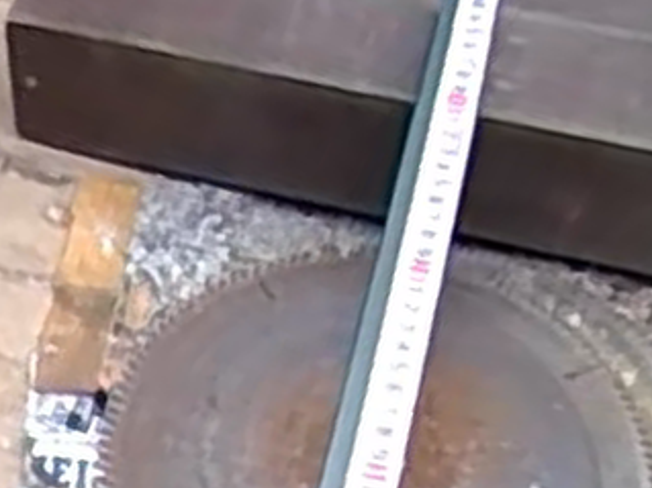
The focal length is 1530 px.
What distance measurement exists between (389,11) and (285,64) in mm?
61

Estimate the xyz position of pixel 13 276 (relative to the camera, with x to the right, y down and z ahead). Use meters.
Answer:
(-0.150, 0.016, 0.727)

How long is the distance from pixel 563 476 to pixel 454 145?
156 millimetres

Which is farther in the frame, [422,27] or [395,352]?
[422,27]

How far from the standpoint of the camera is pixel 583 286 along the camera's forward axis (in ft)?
2.546

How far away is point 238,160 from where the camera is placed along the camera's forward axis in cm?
76.9

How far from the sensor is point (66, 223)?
2.476 feet

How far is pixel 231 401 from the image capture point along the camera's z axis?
695 mm

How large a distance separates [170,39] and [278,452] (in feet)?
0.668

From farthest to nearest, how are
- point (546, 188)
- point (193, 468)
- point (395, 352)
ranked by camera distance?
point (546, 188), point (193, 468), point (395, 352)

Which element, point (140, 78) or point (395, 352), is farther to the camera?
point (140, 78)

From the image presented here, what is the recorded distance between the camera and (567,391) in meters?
0.719

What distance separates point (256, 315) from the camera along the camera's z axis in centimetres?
73.7

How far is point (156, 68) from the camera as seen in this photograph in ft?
2.404

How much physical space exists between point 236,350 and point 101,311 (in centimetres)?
6.7

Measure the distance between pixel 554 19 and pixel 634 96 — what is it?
0.071 metres

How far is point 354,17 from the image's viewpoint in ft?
2.436

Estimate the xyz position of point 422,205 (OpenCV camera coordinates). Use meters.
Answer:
(0.039, -0.016, 0.627)

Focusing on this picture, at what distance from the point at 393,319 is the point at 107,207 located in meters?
0.228

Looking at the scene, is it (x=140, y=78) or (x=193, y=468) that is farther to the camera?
(x=140, y=78)

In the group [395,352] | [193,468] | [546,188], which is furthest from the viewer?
[546,188]

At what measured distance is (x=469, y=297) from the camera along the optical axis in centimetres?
75.8

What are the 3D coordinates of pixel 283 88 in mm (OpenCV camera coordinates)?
(-20, -73, 723)
